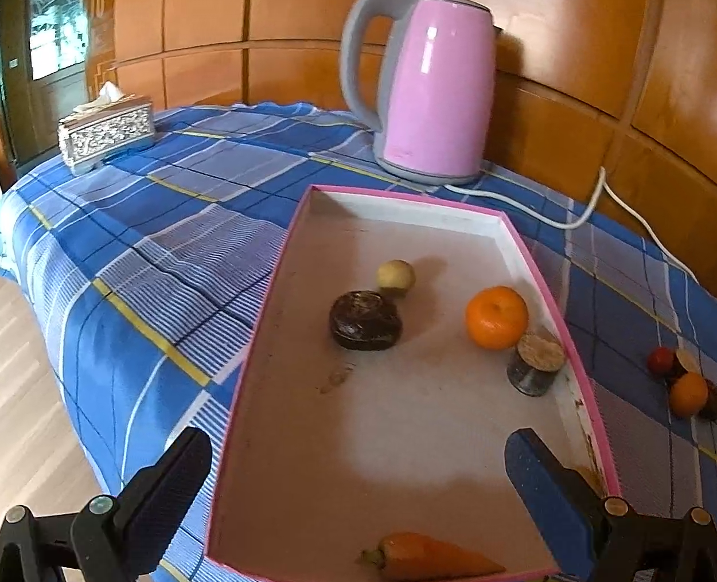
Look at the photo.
quick q: the pink kettle at (427,92) under 210 mm from the cam? Format: JSON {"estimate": false}
Which sits further from the lens, the silver tissue box at (106,129) or the dark brown fruit at (365,321)? Format: JSON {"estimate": "silver tissue box"}
distance camera the small yellowish fruit at (395,275)
Give it in mm. Format: JSON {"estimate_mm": 240}
what depth is the carrot at (432,557) at
Give it in mm. Format: JSON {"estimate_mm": 108}
Say the depth of the pink-rimmed tray at (269,327). Give it in mm. Format: JSON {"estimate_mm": 202}
Estimate the depth separation of pixel (147,142) relative to pixel (446,434). Give it in mm. Format: JSON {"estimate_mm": 341}
